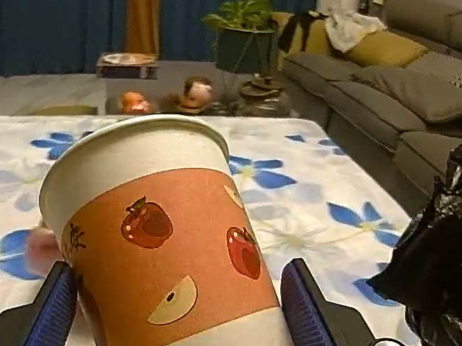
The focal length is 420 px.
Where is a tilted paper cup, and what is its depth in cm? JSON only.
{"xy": [164, 265], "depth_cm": 10.0}
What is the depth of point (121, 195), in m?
0.109
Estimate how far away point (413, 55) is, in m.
2.061
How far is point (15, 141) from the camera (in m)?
0.542
